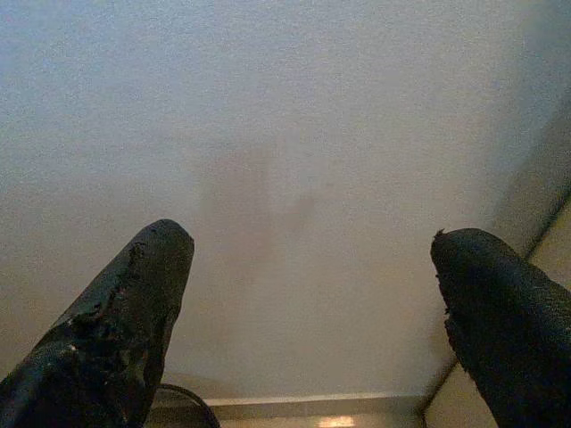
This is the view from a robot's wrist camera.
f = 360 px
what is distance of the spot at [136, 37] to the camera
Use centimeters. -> Close to 24.9 centimeters.
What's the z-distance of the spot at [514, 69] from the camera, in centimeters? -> About 27.6 centimeters.
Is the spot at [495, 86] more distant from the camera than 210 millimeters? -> yes
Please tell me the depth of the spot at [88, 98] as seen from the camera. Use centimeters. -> It's roughly 27.8 centimeters from the lens.
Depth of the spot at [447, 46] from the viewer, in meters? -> 0.262 meters from the camera.
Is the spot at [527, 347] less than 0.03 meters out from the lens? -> no
